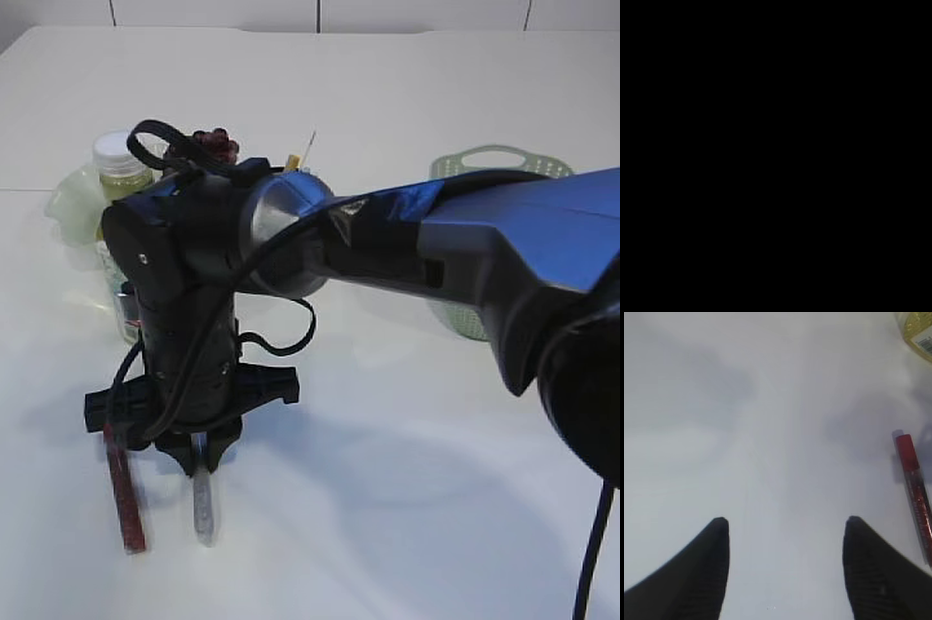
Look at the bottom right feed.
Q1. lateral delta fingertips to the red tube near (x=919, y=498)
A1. Right 12.1 cm.

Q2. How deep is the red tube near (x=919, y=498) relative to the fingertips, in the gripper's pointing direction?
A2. 15.3 cm.

